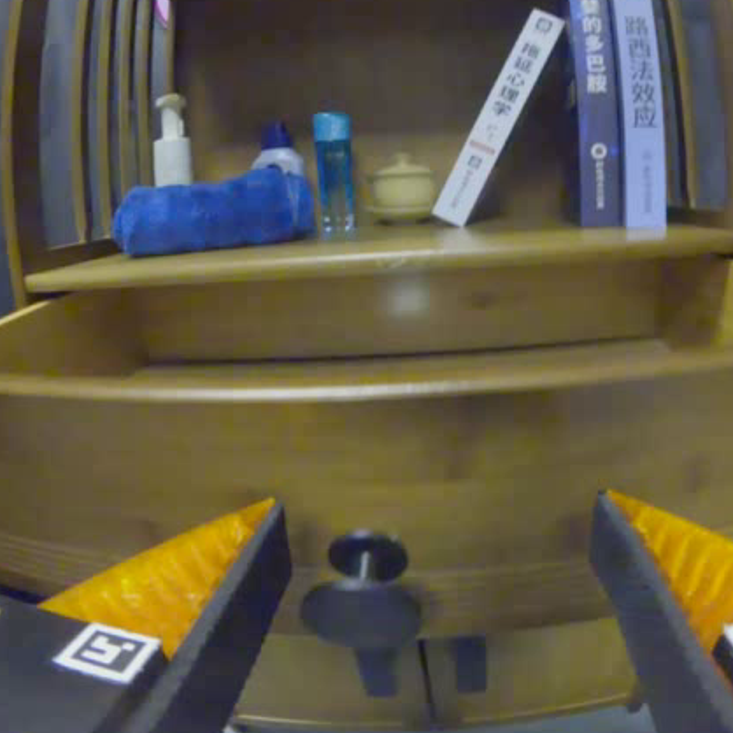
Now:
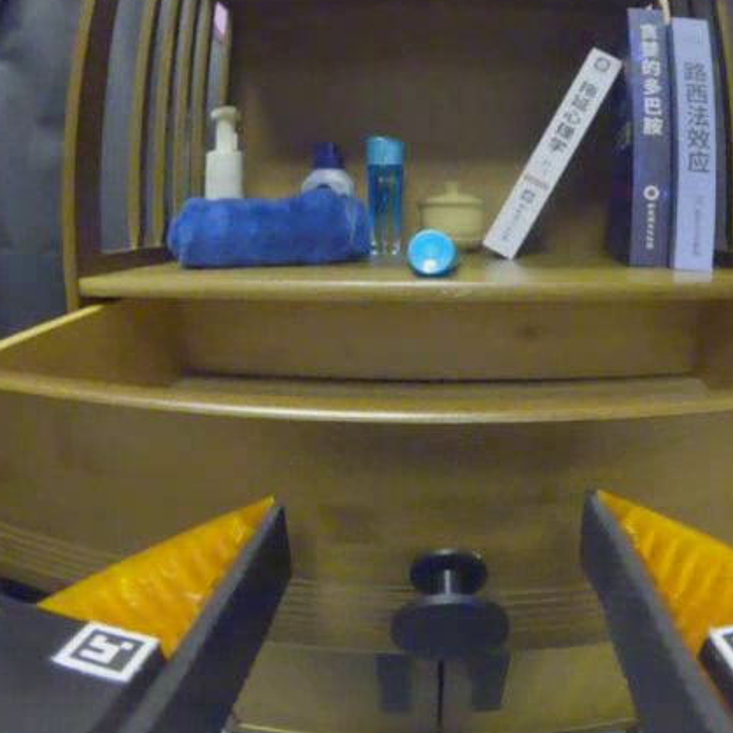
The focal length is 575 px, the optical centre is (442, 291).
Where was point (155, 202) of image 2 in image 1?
[101, 194]
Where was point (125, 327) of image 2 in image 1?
[74, 320]
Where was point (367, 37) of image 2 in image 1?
[308, 12]
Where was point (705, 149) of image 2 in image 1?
[651, 104]
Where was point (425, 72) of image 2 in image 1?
[368, 44]
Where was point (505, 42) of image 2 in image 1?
[449, 9]
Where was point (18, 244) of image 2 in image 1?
out of view
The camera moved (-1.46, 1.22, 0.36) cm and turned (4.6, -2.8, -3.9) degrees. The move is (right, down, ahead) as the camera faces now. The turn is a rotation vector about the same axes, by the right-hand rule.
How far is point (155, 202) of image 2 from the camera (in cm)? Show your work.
Same point in image 1: (101, 194)
Lens distortion: too large to triangulate
Estimated depth ≈ 49.1 cm
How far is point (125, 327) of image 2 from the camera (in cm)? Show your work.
Same point in image 1: (74, 320)
Lens distortion: too large to triangulate
Estimated depth ≈ 37.5 cm
